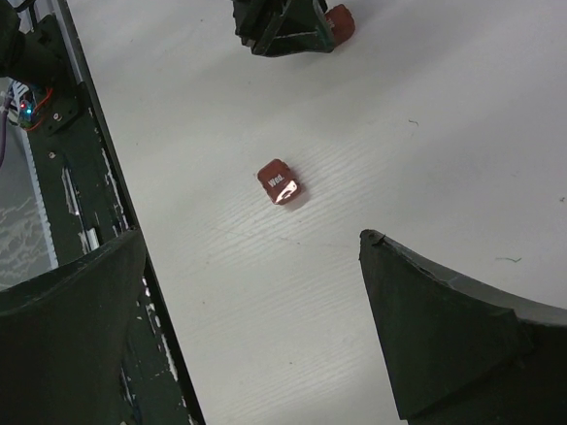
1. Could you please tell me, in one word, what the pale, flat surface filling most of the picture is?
Table
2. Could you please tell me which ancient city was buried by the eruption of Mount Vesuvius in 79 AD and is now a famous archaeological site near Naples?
Pompeii
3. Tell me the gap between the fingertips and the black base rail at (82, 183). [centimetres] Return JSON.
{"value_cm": 40.1}
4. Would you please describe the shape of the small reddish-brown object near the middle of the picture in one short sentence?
It is a small, roughly rectangular block.
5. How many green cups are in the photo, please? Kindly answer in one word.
Zero
